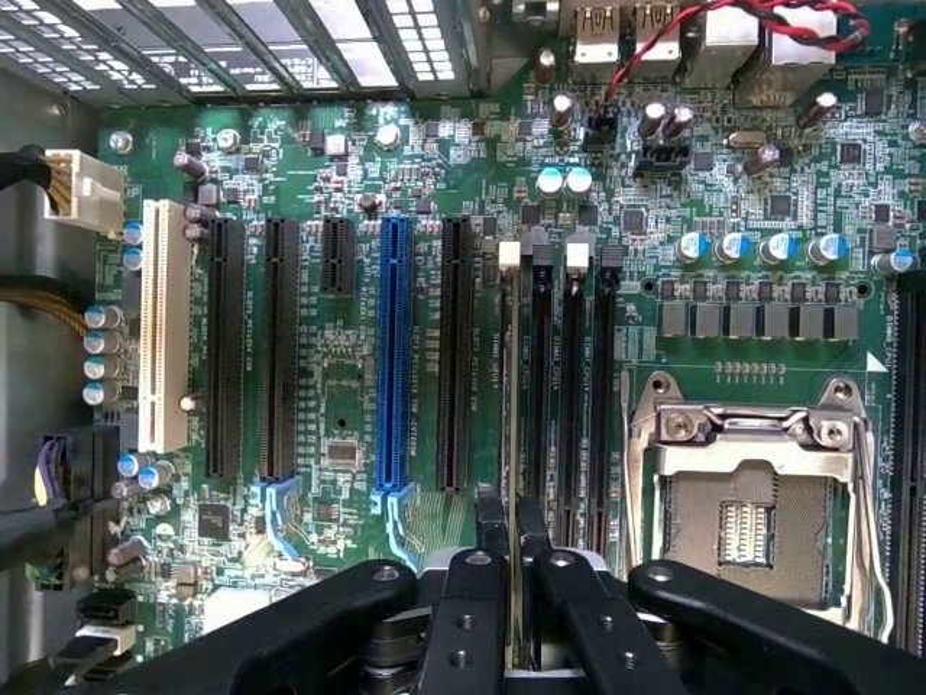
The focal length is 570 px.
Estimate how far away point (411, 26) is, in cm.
15.0
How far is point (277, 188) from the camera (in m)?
0.20
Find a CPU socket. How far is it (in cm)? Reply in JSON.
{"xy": [738, 507], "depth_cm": 18.1}
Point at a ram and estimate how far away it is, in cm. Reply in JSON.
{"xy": [512, 390], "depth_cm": 18.5}
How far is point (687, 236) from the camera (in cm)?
17.7
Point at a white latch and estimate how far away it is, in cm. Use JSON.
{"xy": [510, 254], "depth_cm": 17.6}
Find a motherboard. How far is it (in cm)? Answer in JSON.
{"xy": [347, 390], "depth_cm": 19.8}
